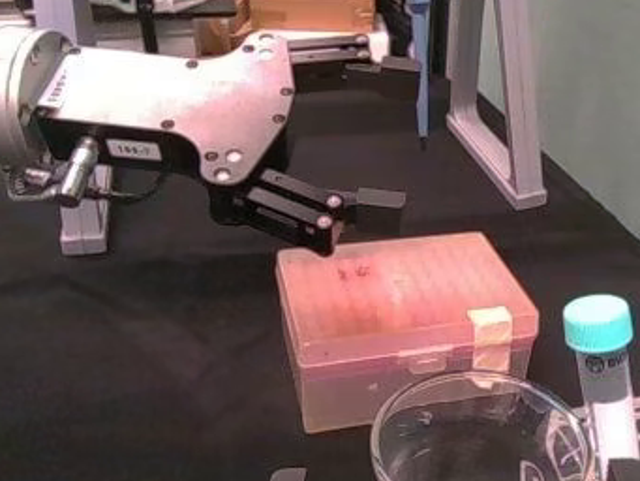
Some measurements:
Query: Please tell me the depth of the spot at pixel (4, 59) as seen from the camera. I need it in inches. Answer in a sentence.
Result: I'd estimate 11.7 in.
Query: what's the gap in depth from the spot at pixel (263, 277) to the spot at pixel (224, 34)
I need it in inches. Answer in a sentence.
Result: The spot at pixel (224, 34) is farther by 62.0 in.
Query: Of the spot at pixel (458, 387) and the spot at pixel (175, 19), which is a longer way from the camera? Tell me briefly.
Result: The spot at pixel (175, 19), by depth.
